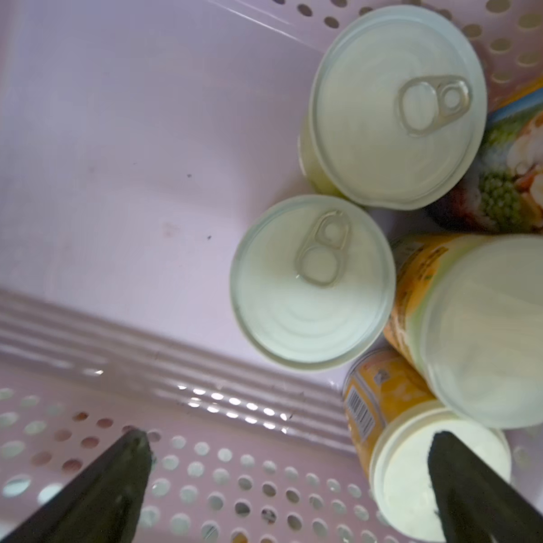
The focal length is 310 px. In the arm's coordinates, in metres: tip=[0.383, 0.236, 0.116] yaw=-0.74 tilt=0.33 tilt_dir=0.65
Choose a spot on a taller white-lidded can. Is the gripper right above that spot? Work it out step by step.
Taller white-lidded can: pixel (390, 136)
Where the gripper would land: (279, 373)
Gap right in the picture ≈ 0.046 m
Gap up in the picture ≈ 0.099 m
Picture right, in the arm's axes = (cos(yaw), sin(yaw)) = (cos(-0.74), sin(-0.74)) = (0.738, -0.674)
Picture up, in the arm's axes = (-sin(yaw), cos(yaw)) = (0.674, 0.738)
Move = gap right · picture right + gap up · picture up = 0.046 · (0.738, -0.674) + 0.099 · (0.674, 0.738) = (0.101, 0.042) m
New position = tip + move = (0.383, 0.236) + (0.101, 0.042) = (0.484, 0.278) m
Distance to move = √(0.101² + 0.042²) = 0.109 m
Lined up (within 0.02 m)? 0.109 ≥ 0.02, so no
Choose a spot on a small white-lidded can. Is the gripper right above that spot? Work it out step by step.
Small white-lidded can: pixel (312, 274)
Where the gripper would land: (279, 373)
Gap right in the picture ≈ 0.014 m
Gap up in the picture ≈ 0.044 m
Picture right, in the arm's axes = (cos(yaw), sin(yaw)) = (cos(-0.74), sin(-0.74)) = (0.738, -0.674)
Picture up, in the arm's axes = (-sin(yaw), cos(yaw)) = (0.674, 0.738)
Move = gap right · picture right + gap up · picture up = 0.014 · (0.738, -0.674) + 0.044 · (0.674, 0.738) = (0.040, 0.023) m
New position = tip + move = (0.383, 0.236) + (0.040, 0.023) = (0.423, 0.259) m
Distance to move = √(0.040² + 0.023²) = 0.046 m
Lined up (within 0.02 m)? 0.046 ≥ 0.02, so no
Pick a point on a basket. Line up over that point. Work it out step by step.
Basket: pixel (83, 136)
Where the gripper would land: (279, 373)
Gap right in the picture ≈ -0.114 m
Gap up in the picture ≈ 0.111 m
Picture right, in the arm's axes = (cos(yaw), sin(yaw)) = (cos(-0.74), sin(-0.74)) = (0.738, -0.674)
Picture up, in the arm's axes = (-sin(yaw), cos(yaw)) = (0.674, 0.738)
Move = gap right · picture right + gap up · picture up = -0.114 · (0.738, -0.674) + 0.111 · (0.674, 0.738) = (-0.009, 0.159) m
New position = tip + move = (0.383, 0.236) + (-0.009, 0.159) = (0.374, 0.395) m
Distance to move = √((-0.009)² + 0.159²) = 0.159 m
Lined up already (within 0.02 m)? 0.159 ≥ 0.02, so no
